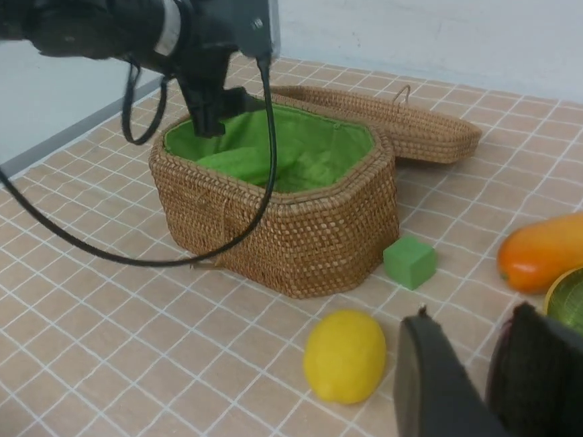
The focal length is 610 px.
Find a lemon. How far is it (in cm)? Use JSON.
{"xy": [345, 346], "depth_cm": 49.4}
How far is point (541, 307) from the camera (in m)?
0.546
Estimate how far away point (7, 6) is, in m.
0.363
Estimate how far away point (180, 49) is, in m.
0.463
